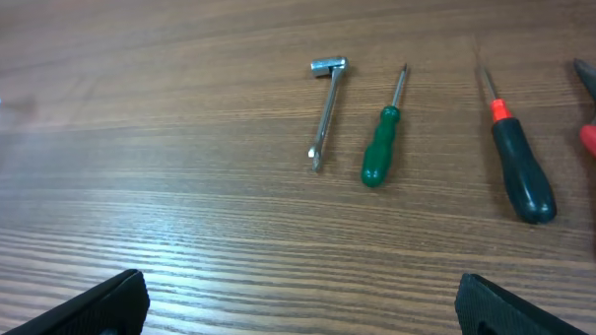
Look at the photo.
Input: Depth check: is pixel (x=315, y=42) in front of pixel (x=320, y=190) from the camera's point of view? Yes or no?
Output: no
Input: Could you estimate how far pixel (x=214, y=120) is from the camera, in metres? Roughly is fine.
Output: ~0.32 meters
Input: What's the distance from my viewpoint to pixel (x=538, y=254), in metres? Roughly is fine.
Output: ~0.18 meters
